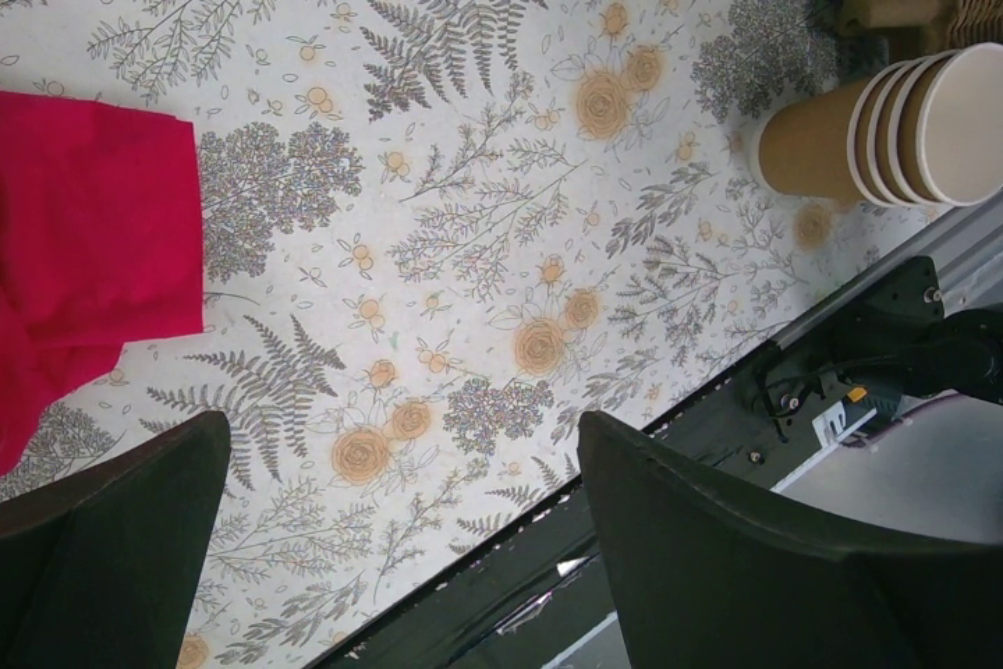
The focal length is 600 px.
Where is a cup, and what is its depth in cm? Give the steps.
Location: (952, 128)
Edge pixels: (950, 59), (950, 204)
Apparent size = 204 - 59 = 145 px
Actual size ≈ 8.0 cm
Distance = focal length · actual size / apparent size = 600 · 8.0 / 145 = 33.1 cm
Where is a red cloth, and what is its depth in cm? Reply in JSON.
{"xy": [11, 230], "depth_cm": 30.2}
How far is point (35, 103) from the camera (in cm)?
30.3
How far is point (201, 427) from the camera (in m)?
0.130
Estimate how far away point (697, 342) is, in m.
0.472
